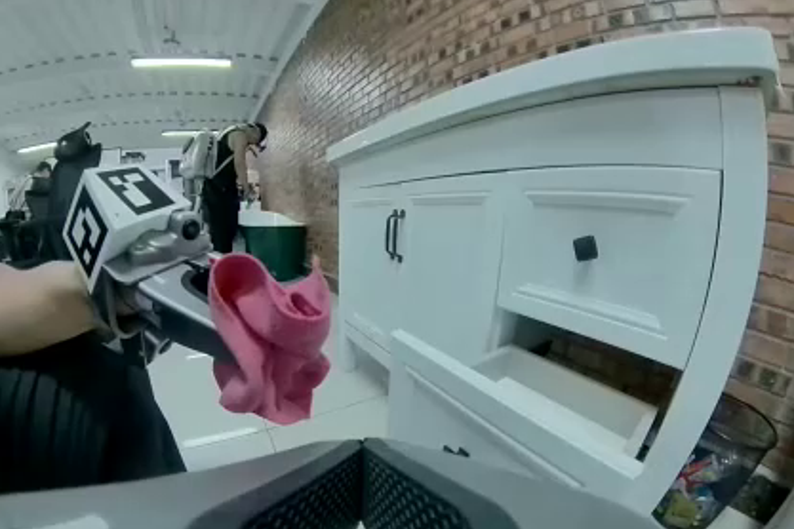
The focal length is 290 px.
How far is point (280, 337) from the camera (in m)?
0.16
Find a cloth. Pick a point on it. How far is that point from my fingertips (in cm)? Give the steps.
Where the fingertips would meet: at (346, 436), depth ≈ 10.7 cm
Cloth: at (273, 326), depth ≈ 15.9 cm
Forward = object depth − fingertip depth = 15.9 − 10.7 = 5.2 cm
Right of the fingertips ≈ -4.5 cm
Down from the fingertips ≈ -3.9 cm
Distance = √(forward² + right² + down²) = √(5.2² + (-4.5)² + (-3.9)²) = 7.9 cm
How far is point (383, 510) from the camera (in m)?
0.09
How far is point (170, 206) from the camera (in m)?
0.20
